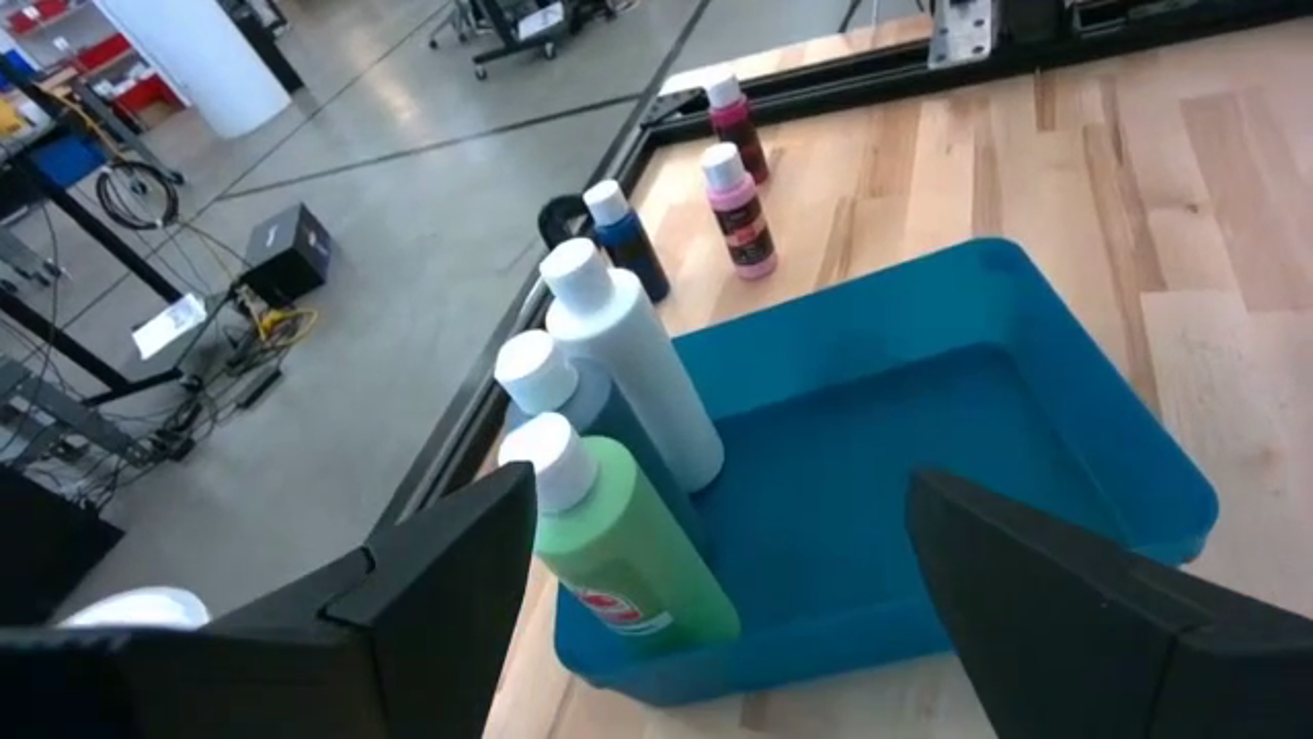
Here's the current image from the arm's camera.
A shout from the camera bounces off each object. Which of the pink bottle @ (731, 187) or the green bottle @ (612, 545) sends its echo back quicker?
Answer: the green bottle
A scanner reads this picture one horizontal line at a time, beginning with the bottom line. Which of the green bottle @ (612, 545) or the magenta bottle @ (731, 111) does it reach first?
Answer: the green bottle
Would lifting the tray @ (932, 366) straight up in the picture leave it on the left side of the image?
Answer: no
